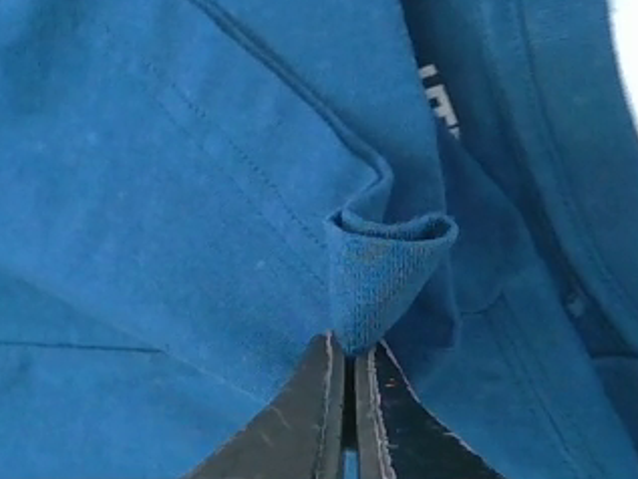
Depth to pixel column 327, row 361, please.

12.6cm

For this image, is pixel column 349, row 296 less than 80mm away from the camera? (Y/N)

N

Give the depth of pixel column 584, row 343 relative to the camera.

18.4cm

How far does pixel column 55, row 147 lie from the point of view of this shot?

20.1cm

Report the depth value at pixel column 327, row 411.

10.3cm

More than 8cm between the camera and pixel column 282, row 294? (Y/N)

Y

